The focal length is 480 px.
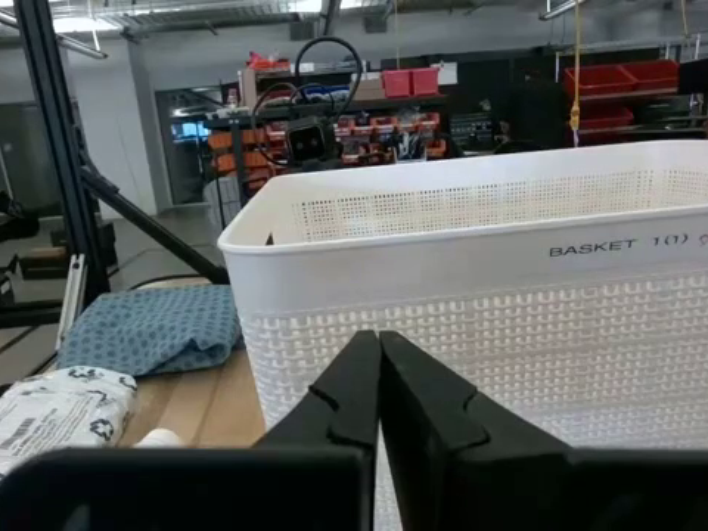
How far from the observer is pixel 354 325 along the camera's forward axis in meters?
0.167

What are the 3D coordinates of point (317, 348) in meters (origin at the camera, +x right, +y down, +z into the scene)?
(-0.013, 0.030, 0.170)

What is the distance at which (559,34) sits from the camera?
4167 mm

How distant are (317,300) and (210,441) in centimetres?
30.3

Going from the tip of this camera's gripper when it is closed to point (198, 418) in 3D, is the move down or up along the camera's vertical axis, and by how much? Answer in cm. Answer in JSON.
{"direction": "down", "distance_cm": 12.5}

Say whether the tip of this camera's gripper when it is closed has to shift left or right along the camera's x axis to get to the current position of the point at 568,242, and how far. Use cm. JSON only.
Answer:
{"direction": "right", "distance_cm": 6.5}

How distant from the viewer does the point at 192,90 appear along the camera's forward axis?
4279 mm

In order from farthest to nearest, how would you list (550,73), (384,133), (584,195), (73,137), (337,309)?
(550,73), (384,133), (73,137), (584,195), (337,309)

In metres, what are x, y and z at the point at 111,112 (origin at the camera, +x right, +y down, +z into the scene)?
(-2.188, -1.375, 4.164)

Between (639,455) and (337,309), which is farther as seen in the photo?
(337,309)

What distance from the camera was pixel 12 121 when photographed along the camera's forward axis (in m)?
3.960

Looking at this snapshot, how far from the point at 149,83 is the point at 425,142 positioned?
10.567ft

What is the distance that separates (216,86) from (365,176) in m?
4.368

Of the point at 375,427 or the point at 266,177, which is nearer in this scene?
the point at 375,427

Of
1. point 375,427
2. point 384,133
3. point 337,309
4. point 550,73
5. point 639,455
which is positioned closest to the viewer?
point 639,455

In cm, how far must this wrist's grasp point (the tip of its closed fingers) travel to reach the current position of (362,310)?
5.6

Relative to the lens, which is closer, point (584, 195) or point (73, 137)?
point (584, 195)

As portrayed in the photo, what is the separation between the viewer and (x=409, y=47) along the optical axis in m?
4.079

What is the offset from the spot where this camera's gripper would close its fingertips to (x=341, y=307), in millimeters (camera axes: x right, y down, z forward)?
(-9, -4, 55)

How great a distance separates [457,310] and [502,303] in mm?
15

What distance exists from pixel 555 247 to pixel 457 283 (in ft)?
0.109

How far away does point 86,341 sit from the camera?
529 millimetres

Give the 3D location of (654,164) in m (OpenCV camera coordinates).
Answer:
(0.267, -0.090, 0.438)

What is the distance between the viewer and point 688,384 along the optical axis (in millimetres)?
185

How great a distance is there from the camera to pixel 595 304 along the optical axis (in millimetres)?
169

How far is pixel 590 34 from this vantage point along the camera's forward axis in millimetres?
4286

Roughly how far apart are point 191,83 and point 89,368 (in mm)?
4382
